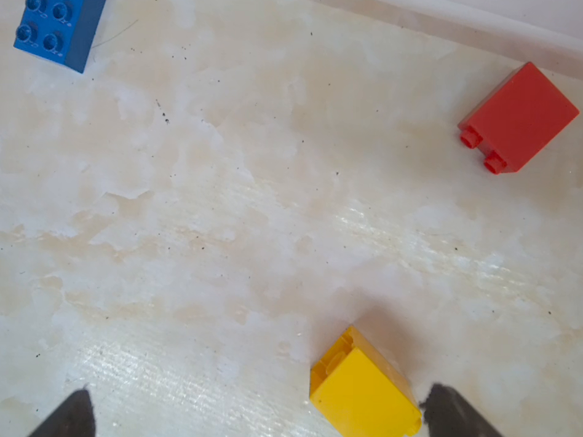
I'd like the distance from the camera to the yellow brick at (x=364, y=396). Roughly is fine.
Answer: 19 centimetres
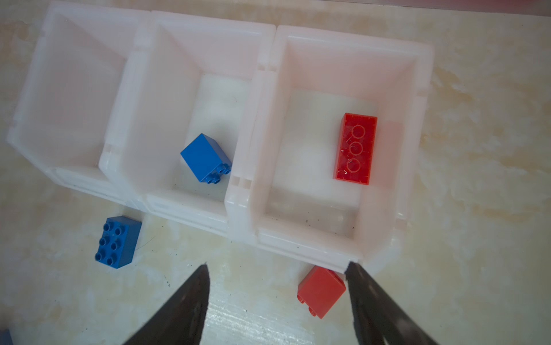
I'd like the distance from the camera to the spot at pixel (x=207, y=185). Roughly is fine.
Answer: 23 centimetres
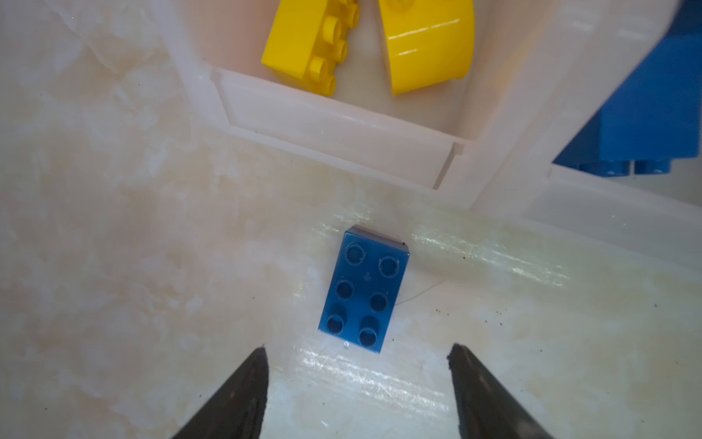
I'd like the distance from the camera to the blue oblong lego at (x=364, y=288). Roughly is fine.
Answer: 12 centimetres
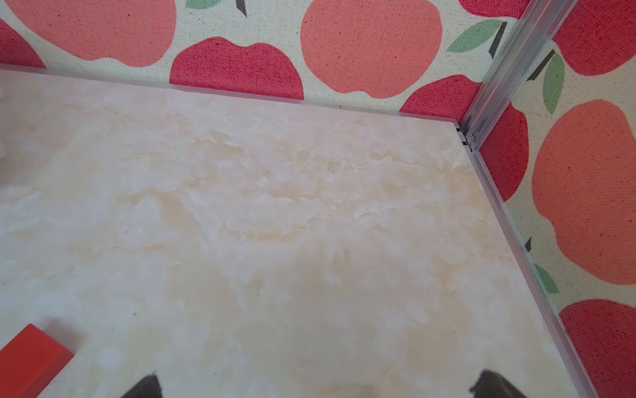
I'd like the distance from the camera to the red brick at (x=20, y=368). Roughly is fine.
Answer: 20 centimetres
